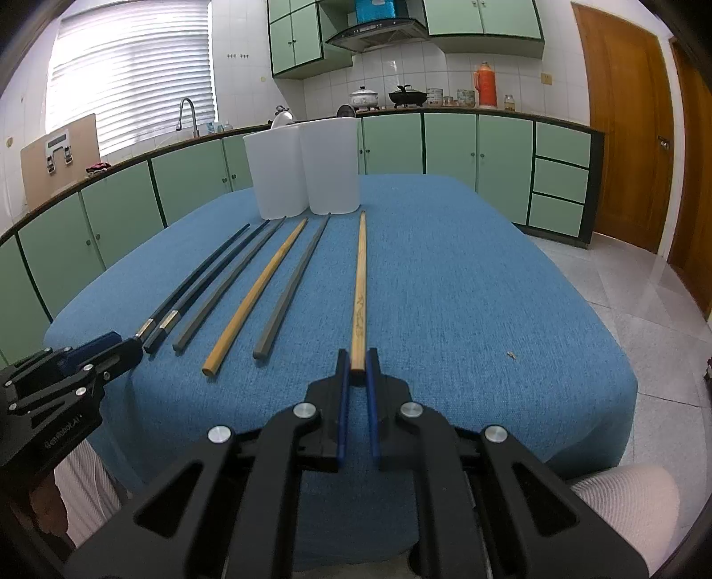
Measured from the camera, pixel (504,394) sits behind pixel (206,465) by 5.8 cm.
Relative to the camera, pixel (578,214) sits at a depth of 123.3 cm.
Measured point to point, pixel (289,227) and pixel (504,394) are 28.3 cm apart.
